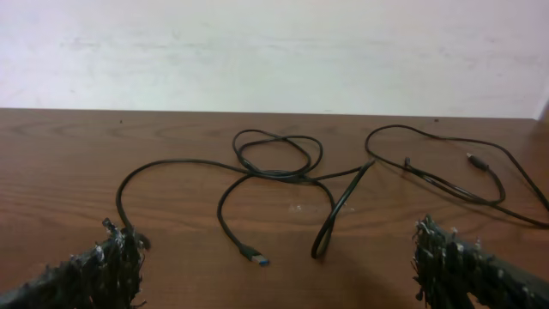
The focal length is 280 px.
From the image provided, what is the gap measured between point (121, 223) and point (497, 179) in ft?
1.72

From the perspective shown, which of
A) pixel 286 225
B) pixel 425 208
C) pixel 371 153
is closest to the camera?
pixel 286 225

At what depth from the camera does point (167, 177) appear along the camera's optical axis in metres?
0.41

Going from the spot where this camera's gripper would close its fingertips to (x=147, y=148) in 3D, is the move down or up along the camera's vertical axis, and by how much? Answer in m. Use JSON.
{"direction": "up", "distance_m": 0.044}

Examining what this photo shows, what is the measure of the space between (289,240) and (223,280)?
8.3 centimetres

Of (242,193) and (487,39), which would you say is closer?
(242,193)

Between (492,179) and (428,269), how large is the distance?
42.7cm

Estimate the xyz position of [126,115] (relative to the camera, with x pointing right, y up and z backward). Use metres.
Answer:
(-0.317, 0.083, -0.604)

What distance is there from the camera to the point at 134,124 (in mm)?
566

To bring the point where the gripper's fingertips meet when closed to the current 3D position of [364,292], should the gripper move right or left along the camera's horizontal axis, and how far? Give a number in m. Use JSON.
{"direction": "right", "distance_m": 0.086}

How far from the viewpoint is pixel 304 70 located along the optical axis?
573mm

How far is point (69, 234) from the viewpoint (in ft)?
1.04

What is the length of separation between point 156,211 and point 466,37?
0.63m

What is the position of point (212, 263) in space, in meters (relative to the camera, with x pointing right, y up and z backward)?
(-0.061, -0.113, -0.284)

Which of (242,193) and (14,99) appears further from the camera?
(14,99)

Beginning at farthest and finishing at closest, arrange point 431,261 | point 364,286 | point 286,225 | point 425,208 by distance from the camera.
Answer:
point 425,208 → point 286,225 → point 364,286 → point 431,261

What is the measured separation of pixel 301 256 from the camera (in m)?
0.29

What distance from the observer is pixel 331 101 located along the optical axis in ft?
1.99

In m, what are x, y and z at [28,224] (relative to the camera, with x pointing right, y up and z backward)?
(-0.291, -0.085, -0.329)

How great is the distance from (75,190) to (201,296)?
25.6cm

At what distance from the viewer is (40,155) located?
18.14 inches

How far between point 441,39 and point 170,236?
59.1 centimetres

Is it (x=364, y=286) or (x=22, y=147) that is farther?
(x=22, y=147)

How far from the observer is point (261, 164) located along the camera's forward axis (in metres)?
0.44

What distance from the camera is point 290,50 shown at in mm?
553

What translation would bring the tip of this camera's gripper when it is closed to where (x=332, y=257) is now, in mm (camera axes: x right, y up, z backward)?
(64, -74, -196)

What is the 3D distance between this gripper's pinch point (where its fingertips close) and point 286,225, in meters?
0.24
